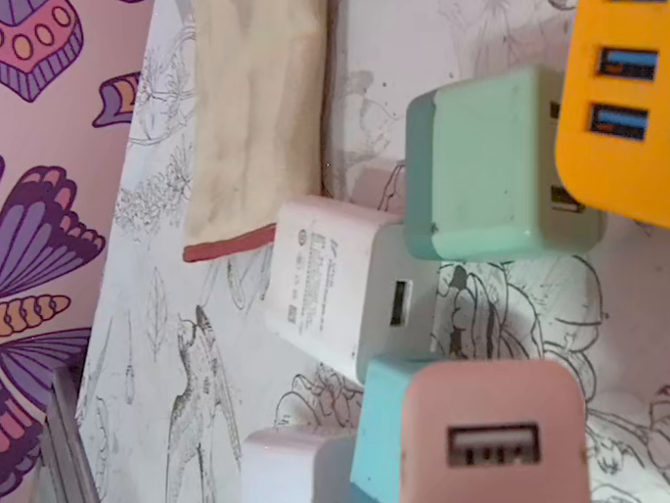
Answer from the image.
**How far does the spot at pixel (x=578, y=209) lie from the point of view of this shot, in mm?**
Approx. 144mm.

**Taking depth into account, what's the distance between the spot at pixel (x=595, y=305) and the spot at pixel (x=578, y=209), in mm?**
Approx. 23mm.

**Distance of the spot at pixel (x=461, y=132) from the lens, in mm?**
Approx. 154mm.

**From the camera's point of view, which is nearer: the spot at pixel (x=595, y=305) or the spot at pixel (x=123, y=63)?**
The spot at pixel (x=595, y=305).

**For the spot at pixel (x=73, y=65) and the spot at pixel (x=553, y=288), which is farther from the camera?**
The spot at pixel (x=73, y=65).

